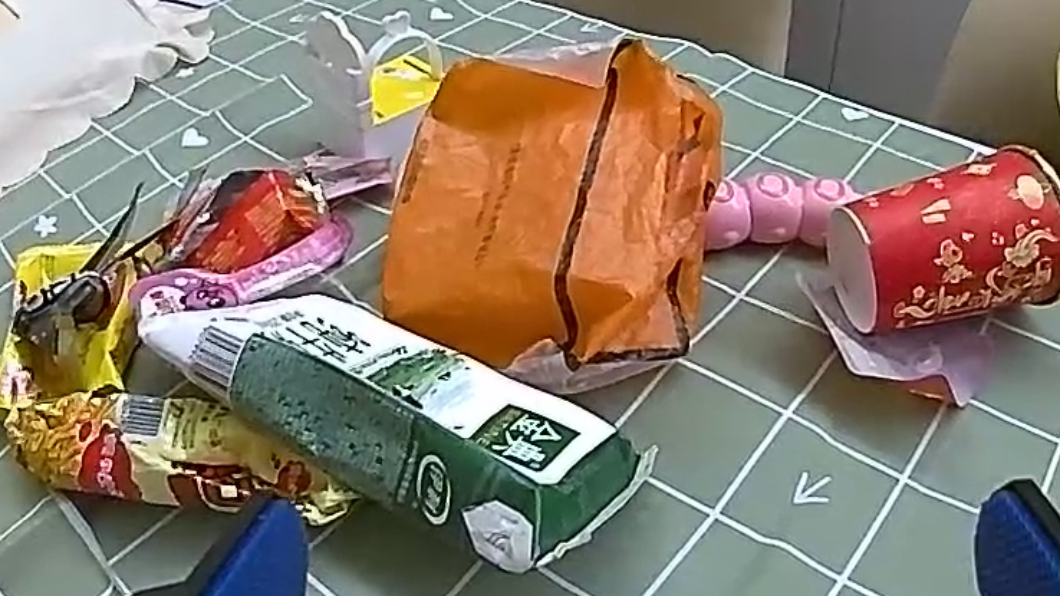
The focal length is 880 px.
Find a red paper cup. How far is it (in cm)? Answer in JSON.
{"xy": [986, 233], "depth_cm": 31.1}
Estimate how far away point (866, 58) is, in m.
1.167
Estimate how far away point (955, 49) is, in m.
0.535
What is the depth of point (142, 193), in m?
0.414
